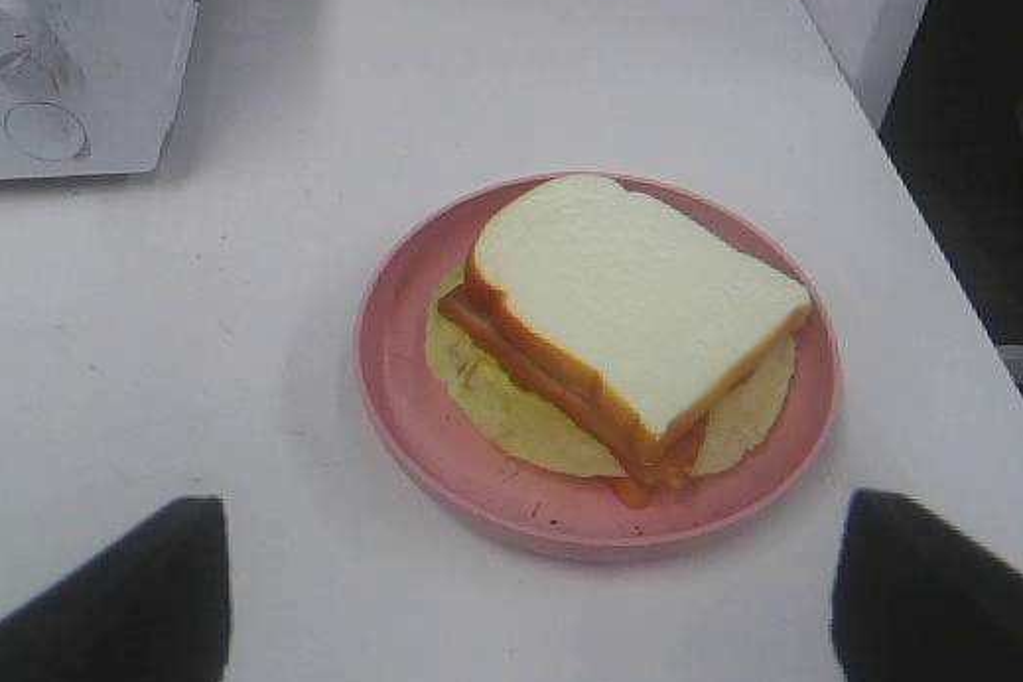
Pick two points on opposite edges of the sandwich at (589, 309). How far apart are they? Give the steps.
Physical size ≈ 12.8 cm
Endpoints: (479, 234), (722, 399)
Size in the image = sqrt((722 - 479)^2 + (399 - 234)^2) = 294 px
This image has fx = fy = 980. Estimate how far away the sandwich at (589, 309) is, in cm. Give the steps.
Depth = focal length * physical size / size in the image = 980 * 12.8 / 294 = 42.7 cm
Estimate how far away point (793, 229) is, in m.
0.517
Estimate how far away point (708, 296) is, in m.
0.413
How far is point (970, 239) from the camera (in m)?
1.415
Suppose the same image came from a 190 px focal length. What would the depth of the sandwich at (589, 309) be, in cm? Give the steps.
Depth = focal length * physical size / size in the image = 190 * 12.8 / 294 = 8.3 cm
